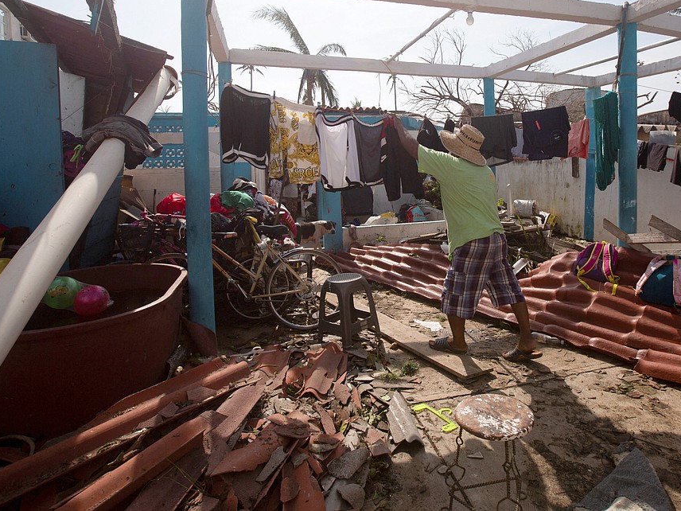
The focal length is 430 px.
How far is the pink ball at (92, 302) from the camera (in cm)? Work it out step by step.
Edges: (73, 302), (111, 302)
True size ≈ 29.9 cm
Apparent size = 111 - 73 = 38 px
Depth = focal length × true size / apparent size = 430 × 29.9 / 38 = 338.3 cm
